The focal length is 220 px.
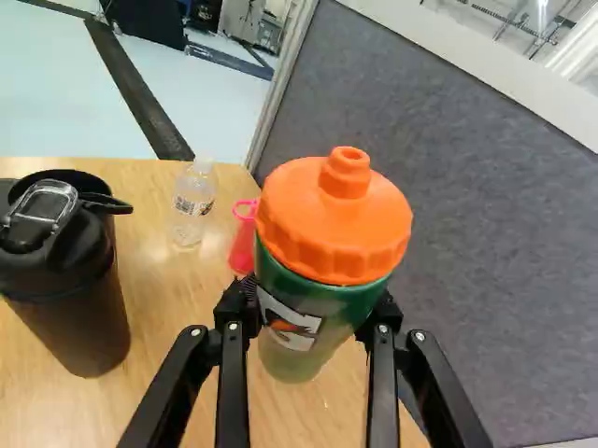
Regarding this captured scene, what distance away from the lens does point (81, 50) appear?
204.7cm

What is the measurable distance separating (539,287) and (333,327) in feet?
1.143

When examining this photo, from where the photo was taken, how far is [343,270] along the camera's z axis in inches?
2.98

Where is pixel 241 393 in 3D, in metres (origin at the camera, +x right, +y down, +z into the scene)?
(-0.027, 0.067, 0.092)

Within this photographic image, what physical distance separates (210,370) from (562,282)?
0.402 metres

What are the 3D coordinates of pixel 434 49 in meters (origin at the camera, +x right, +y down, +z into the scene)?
(0.187, -0.271, 0.322)

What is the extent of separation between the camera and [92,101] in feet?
5.384

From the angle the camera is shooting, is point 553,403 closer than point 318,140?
Yes

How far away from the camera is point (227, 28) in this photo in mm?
4449

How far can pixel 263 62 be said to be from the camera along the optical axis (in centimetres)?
461.4

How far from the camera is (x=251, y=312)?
0.128m

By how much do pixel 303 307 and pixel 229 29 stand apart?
20.556 ft

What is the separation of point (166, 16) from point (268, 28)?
9.788ft

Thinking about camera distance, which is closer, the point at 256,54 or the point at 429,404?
the point at 429,404

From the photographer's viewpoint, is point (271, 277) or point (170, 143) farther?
point (170, 143)

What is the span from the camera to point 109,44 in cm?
235.3

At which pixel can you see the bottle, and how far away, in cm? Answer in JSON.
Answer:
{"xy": [326, 297], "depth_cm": 8.4}

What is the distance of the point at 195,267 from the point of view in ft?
1.421
